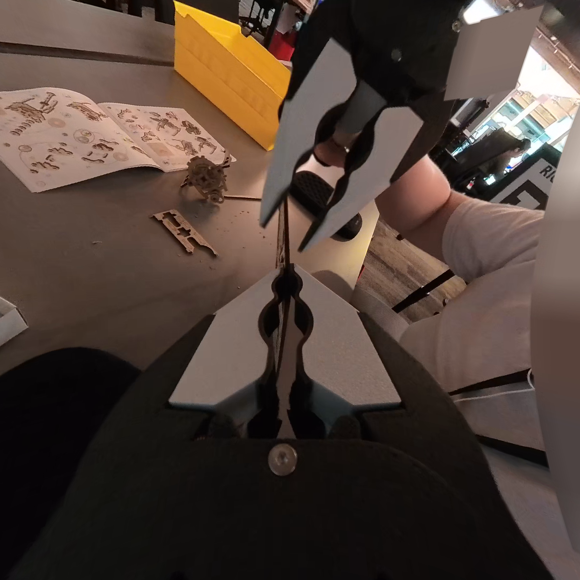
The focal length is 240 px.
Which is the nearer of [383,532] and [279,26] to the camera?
[383,532]

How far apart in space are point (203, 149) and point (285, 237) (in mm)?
375

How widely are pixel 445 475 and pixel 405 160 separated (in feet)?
0.49

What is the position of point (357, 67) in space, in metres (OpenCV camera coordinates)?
(0.039, -0.127, 0.139)

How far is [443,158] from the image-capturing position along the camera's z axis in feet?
6.04

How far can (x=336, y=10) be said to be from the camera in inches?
4.99

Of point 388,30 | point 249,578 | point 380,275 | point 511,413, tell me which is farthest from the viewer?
point 380,275

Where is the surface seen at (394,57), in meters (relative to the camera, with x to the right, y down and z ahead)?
(0.057, -0.126, 0.132)

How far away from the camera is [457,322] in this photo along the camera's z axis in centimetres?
31.9

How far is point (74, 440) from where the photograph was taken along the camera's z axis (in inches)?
6.09

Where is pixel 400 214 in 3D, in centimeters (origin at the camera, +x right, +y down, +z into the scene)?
(17.3, -11.9, 38.2)

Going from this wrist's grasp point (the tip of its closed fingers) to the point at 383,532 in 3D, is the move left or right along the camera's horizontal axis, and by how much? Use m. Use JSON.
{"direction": "right", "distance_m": 0.016}

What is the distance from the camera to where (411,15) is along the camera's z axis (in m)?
0.13

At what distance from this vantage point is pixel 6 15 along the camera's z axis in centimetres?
35.5

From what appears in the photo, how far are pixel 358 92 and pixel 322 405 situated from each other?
0.592 feet

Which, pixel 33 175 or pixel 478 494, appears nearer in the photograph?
pixel 478 494

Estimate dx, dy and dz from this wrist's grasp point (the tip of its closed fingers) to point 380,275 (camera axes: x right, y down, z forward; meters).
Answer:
(0.718, -0.097, 1.776)

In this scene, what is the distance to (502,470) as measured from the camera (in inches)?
8.19

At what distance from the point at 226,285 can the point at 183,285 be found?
0.161 feet

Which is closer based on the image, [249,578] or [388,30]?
[249,578]

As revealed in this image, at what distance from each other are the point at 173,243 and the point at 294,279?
226 millimetres

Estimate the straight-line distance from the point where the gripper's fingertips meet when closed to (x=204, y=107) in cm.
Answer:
53.6

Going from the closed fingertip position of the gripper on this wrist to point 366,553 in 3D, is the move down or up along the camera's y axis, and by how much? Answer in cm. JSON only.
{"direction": "down", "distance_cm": 5.6}

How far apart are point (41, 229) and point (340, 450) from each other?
312 millimetres

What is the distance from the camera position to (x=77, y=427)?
0.16m

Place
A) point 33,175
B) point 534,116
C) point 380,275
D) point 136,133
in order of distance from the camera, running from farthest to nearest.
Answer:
point 534,116 > point 380,275 > point 136,133 > point 33,175

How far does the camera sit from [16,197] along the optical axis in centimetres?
23.1
